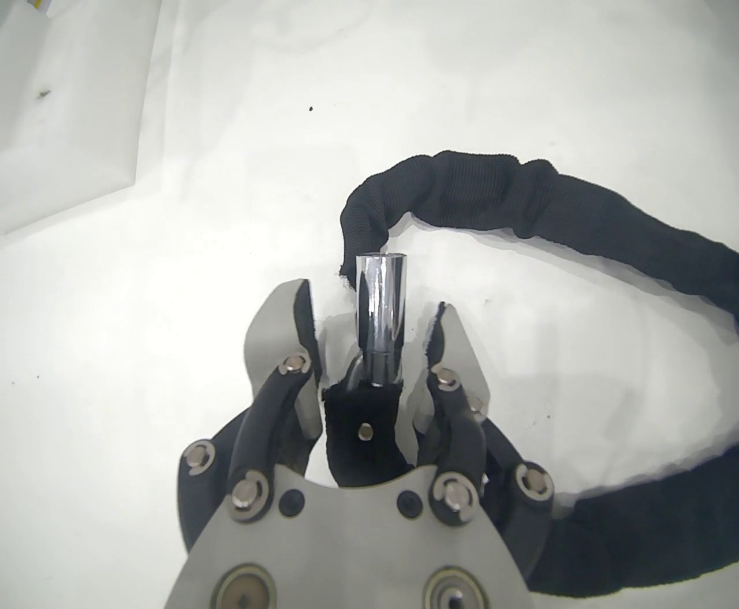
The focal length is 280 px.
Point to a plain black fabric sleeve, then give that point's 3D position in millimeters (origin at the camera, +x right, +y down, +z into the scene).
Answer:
[519, 190], at (72, -51, 116)

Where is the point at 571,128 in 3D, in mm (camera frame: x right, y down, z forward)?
(112, -93, 133)

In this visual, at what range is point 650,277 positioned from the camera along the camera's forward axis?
0.113 metres

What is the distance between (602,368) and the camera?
0.113 meters

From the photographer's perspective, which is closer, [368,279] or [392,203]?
[368,279]

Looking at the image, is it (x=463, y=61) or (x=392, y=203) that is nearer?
(x=392, y=203)

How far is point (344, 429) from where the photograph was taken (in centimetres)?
10.3

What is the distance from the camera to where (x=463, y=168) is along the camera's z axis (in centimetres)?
12.1

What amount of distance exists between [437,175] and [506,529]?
0.420 ft

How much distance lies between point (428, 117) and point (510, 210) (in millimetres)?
75

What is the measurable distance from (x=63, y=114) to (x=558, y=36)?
0.977ft

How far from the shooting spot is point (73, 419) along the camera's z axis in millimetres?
159

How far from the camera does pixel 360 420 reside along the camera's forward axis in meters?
0.102

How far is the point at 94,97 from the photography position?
0.166m

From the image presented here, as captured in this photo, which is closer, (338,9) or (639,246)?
(639,246)

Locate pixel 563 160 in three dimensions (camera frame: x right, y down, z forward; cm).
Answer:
(10.5, -7.4, 13.1)

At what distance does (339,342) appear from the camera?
0.135m

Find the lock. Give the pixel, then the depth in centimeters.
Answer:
(381,322), 10.0 centimeters

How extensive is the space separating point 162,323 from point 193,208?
7.4 centimetres
